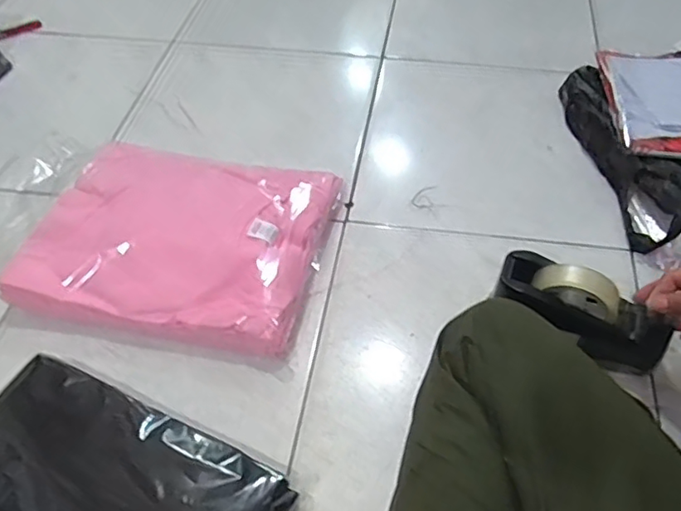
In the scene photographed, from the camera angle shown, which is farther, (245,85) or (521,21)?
(521,21)

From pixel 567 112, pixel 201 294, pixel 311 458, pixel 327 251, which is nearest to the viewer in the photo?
pixel 311 458

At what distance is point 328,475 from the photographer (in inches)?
23.84

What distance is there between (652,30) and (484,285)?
738 mm

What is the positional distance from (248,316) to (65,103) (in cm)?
59.4

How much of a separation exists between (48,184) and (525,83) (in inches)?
29.93

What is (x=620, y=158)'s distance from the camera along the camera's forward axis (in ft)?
2.597

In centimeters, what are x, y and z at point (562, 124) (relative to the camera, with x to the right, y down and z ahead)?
(35.1, -20.7, 87.7)

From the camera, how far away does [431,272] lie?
760 millimetres

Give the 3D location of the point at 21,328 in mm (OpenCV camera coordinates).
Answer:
(-381, 88, 730)

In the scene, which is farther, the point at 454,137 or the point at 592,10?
the point at 592,10

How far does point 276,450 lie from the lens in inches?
24.57

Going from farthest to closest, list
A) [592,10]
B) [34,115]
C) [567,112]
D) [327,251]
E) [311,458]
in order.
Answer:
[592,10]
[34,115]
[567,112]
[327,251]
[311,458]

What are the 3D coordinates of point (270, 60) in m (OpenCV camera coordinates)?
(-0.125, -0.353, 1.056)

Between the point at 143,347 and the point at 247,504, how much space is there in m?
0.247

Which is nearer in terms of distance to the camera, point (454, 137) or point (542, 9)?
point (454, 137)

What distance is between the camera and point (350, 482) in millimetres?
600

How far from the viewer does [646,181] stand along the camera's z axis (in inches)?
30.00

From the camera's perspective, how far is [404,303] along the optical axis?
0.730m

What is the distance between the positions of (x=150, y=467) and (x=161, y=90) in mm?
654

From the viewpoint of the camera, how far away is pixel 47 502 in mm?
565

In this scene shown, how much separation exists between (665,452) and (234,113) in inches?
31.95

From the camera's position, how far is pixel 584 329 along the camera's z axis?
61.8cm
